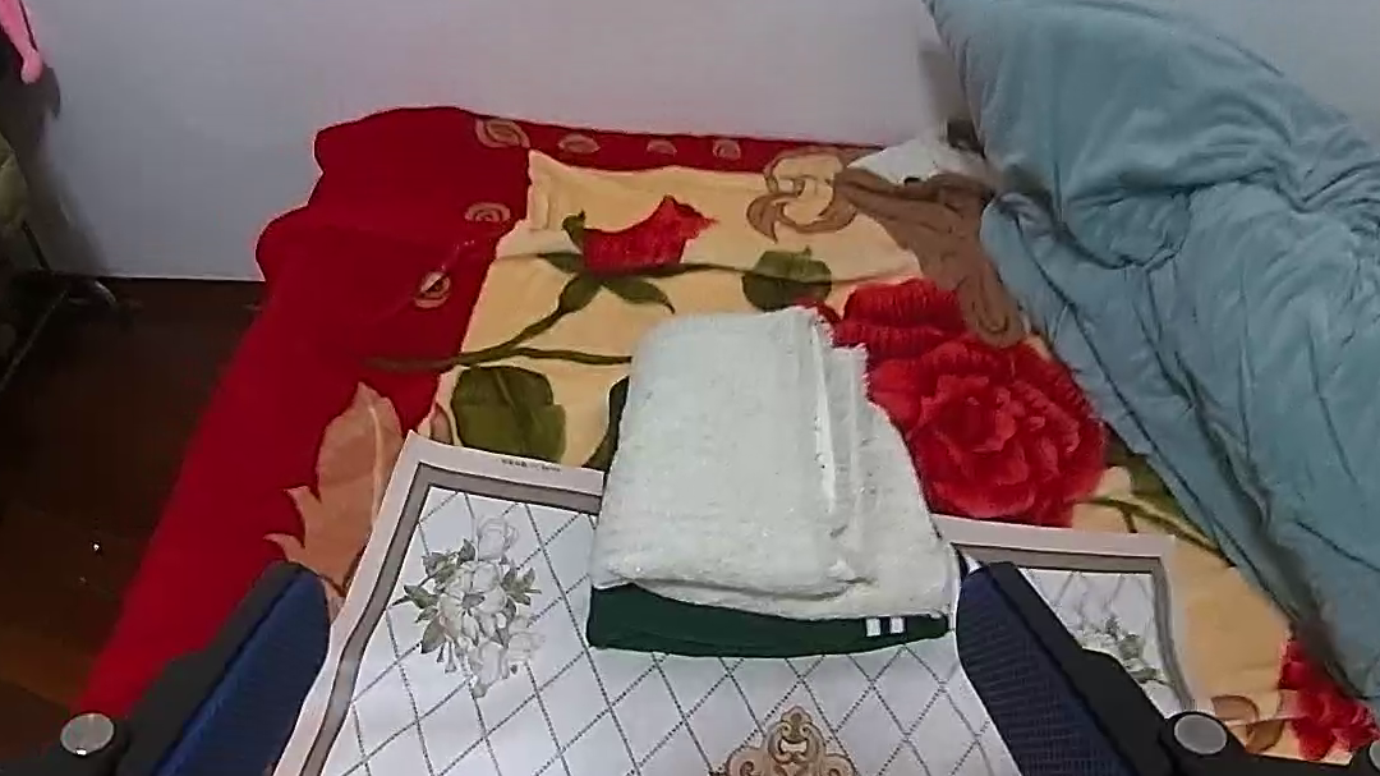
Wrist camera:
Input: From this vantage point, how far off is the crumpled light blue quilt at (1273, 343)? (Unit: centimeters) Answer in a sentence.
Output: It's roughly 65 cm from the lens.
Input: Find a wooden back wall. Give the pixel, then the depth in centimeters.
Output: I'd need a view that shows the wooden back wall, and this one doesn't.
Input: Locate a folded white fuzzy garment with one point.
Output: (762, 471)
